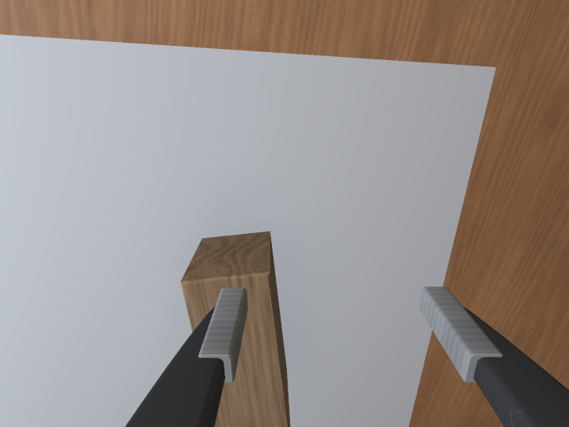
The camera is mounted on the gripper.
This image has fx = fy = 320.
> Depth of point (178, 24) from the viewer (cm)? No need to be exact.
13 cm.
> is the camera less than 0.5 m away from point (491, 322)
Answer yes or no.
Yes.
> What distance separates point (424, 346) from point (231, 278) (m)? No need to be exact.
0.14 m.
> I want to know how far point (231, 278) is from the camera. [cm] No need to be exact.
12 cm.
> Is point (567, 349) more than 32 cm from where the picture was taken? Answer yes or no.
No.
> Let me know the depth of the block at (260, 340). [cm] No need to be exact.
13 cm.
